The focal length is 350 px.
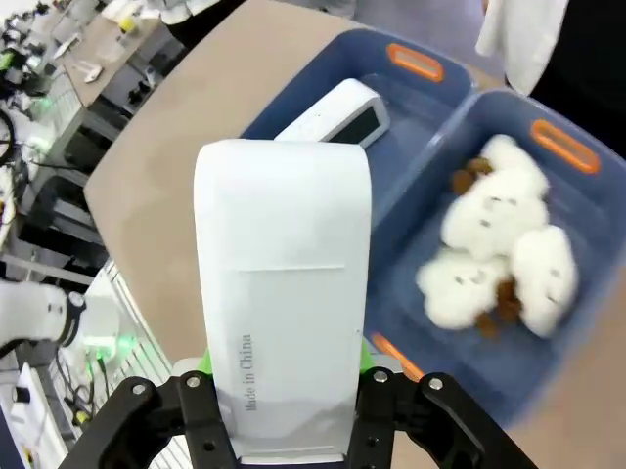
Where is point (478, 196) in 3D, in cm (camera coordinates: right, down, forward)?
(14.1, -3.8, 28.1)

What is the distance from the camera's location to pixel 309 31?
55.7 centimetres

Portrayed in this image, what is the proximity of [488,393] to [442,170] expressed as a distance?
22.7cm

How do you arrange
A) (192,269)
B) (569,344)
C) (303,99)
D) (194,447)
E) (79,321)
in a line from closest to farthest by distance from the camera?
(194,447), (569,344), (303,99), (192,269), (79,321)

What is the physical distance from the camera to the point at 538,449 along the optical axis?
0.858ft

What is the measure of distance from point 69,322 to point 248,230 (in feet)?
2.339

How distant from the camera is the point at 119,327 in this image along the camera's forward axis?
2.277ft

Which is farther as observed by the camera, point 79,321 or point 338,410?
point 79,321

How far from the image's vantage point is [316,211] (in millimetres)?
87

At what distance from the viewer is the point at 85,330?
2.026 ft

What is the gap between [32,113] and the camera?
1624 millimetres

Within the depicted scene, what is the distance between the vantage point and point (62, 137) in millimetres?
1282

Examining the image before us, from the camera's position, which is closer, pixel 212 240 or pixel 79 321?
pixel 212 240

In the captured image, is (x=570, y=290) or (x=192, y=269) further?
(x=192, y=269)

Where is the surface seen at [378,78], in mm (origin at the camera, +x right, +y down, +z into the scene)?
(89, -226, 453)

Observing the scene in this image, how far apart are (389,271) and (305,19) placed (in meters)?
0.499

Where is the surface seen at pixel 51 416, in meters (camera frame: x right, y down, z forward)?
(-0.715, 0.478, 0.689)

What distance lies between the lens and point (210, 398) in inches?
3.55

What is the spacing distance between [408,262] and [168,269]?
1.146ft

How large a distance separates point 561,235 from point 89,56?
6.738ft

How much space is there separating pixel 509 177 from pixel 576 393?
22.9 centimetres

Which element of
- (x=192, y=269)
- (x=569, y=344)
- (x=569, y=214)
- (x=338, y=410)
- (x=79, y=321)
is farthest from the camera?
(x=79, y=321)

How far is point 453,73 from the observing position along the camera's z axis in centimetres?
33.9
